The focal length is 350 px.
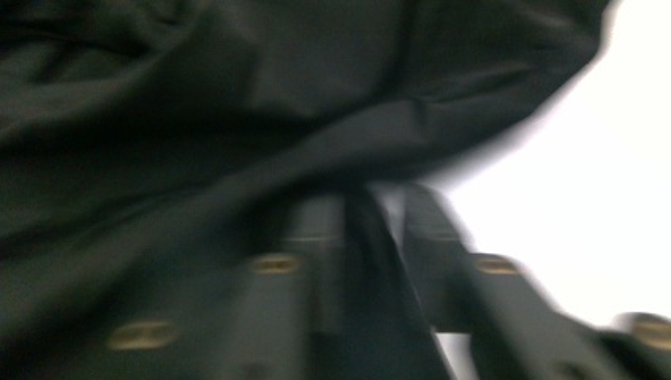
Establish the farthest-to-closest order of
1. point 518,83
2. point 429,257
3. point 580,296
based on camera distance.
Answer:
point 518,83 → point 580,296 → point 429,257

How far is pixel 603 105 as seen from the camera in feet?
0.485

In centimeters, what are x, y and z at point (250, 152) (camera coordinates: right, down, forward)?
(-3.6, -1.6, 14.9)

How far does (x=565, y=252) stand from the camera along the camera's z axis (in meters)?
0.121

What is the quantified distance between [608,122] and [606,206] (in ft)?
0.135

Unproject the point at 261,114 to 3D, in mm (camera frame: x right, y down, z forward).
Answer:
(-32, -32, 150)

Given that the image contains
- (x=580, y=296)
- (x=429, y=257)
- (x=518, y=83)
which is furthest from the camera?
(x=518, y=83)

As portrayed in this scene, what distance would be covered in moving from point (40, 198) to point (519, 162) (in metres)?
0.186

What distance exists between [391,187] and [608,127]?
9.8 cm

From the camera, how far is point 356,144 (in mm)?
132

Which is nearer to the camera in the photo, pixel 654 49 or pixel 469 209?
pixel 469 209

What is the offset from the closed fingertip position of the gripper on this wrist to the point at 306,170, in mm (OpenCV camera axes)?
(-20, -14, 20)

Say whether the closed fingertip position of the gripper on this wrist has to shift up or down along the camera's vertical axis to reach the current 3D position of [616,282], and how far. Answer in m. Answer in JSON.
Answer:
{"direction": "down", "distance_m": 0.025}

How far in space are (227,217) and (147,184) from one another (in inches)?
1.64

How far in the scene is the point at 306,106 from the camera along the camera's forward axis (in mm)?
152

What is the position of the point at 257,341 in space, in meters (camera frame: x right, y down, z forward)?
(-0.012, 0.023, 0.052)

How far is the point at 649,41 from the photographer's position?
0.164 meters

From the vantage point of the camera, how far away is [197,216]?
0.119 m

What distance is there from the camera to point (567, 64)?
0.142 m

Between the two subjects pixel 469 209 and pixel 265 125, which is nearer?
pixel 469 209

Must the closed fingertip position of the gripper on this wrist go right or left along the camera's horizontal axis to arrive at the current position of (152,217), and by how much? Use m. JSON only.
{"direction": "left", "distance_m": 0.073}

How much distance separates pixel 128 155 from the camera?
14.5 centimetres

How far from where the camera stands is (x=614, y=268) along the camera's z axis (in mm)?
118

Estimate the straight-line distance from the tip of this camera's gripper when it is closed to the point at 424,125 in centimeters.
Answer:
4.6

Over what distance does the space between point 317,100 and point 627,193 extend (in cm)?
12.9

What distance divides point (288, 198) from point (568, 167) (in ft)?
0.367
